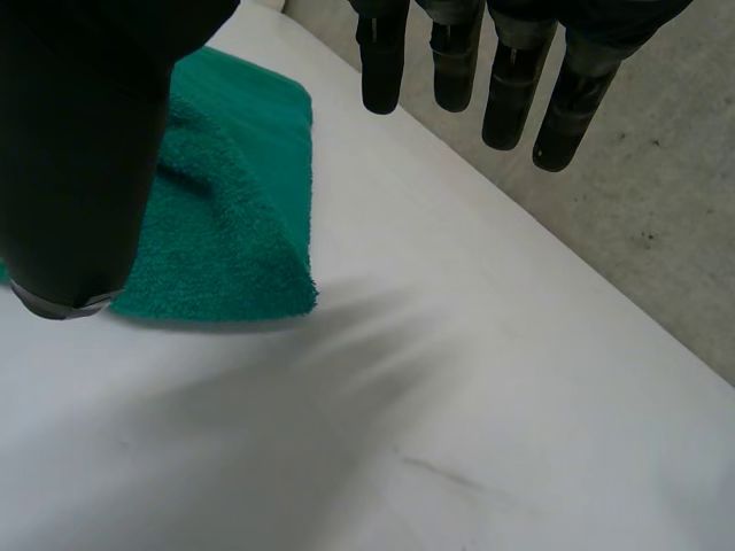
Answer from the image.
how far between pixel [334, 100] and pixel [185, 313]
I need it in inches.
It comes to 18.1 inches.

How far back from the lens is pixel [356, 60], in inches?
Maybe 32.4 inches.

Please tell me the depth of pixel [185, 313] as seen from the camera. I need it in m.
That's 0.203 metres.

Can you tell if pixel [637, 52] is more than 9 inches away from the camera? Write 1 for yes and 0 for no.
1

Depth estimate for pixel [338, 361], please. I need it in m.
0.235 metres from the camera.

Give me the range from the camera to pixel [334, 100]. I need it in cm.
It's about 59.2 centimetres away.

